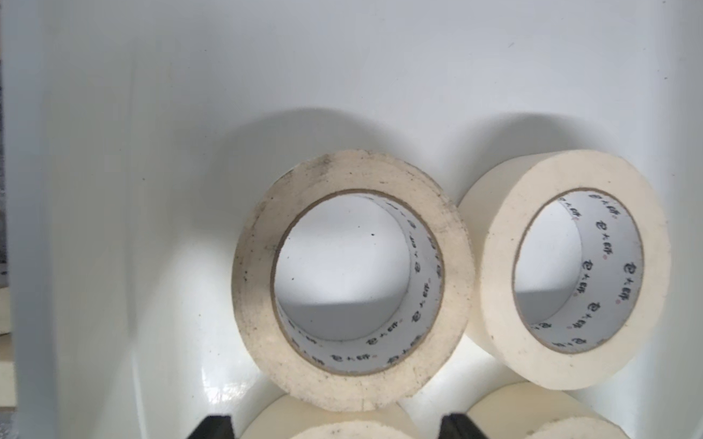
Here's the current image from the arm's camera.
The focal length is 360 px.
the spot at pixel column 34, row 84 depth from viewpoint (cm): 8.4
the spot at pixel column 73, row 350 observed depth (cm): 9.4
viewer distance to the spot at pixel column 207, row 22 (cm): 17.3
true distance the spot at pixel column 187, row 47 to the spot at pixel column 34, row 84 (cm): 9.7
